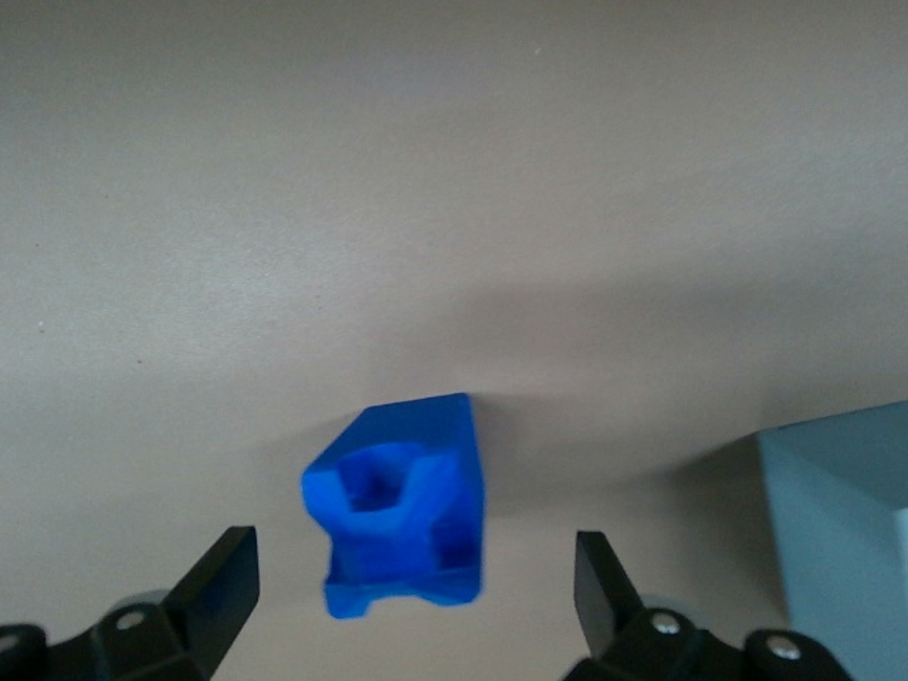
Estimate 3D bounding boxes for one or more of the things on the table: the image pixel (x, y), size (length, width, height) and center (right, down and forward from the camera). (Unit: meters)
- blue plastic block: [397, 495]; [0.046, 0.044, 0.086]; [-0.014, 0.048, 0.188] m

